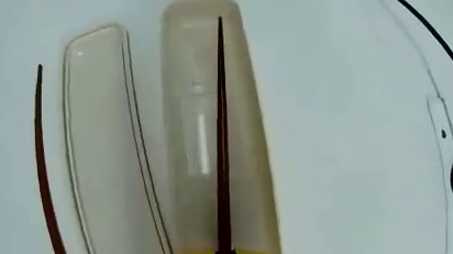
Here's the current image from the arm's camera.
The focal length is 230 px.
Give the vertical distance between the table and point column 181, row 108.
0.0 cm.
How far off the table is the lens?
13.7 cm.
